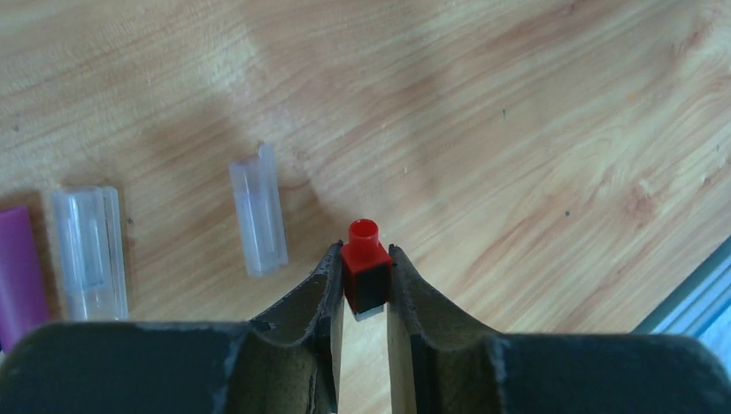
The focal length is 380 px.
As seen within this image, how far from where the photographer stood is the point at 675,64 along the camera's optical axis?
0.223m

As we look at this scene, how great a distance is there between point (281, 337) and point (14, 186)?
9.1 centimetres

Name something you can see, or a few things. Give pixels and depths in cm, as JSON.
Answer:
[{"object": "wooden table", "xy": [519, 126], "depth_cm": 17.9}, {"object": "red pen cap", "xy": [365, 268], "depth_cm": 12.0}, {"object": "purple cap", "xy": [12, 272], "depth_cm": 10.0}]

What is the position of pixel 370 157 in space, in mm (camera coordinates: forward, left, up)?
(148, -2, 19)

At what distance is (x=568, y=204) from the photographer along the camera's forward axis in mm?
214

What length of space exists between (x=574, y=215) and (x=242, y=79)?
19.4 centimetres

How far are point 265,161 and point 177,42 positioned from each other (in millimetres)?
42

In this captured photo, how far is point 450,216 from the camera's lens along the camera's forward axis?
0.576 ft

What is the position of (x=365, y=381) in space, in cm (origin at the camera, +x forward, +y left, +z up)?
(18.2, 0.0, -8.3)

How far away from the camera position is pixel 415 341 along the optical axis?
0.202 ft

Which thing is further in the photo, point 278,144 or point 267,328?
point 278,144

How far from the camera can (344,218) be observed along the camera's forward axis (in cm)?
15.1

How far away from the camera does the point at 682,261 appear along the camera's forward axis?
306 mm

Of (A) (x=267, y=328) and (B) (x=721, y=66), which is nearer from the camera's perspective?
(A) (x=267, y=328)

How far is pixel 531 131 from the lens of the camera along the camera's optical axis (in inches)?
7.24

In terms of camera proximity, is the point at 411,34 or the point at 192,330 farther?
the point at 411,34

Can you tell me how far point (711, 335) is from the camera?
0.379 m
